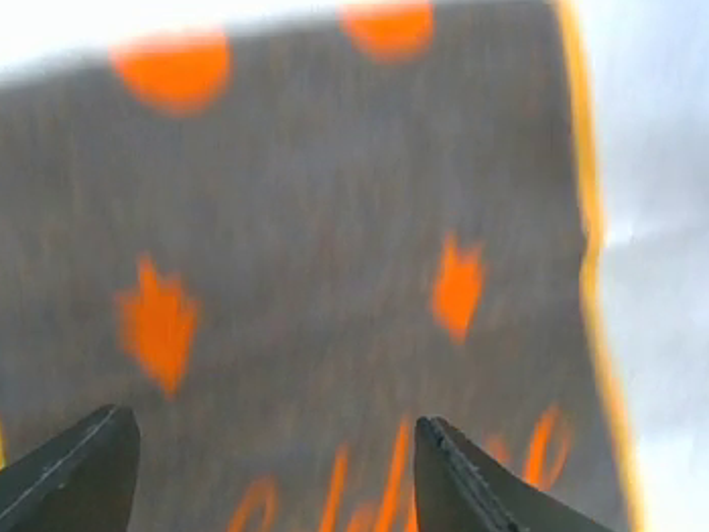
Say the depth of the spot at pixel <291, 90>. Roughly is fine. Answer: about 29 cm
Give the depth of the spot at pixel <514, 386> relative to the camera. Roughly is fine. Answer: about 32 cm
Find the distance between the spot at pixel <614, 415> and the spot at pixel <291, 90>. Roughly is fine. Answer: about 20 cm
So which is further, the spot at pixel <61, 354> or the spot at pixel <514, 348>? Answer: the spot at pixel <514, 348>
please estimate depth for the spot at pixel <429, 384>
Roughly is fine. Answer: about 31 cm
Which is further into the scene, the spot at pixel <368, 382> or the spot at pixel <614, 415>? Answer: the spot at pixel <614, 415>
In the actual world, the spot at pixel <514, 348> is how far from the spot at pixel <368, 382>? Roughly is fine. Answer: about 7 cm
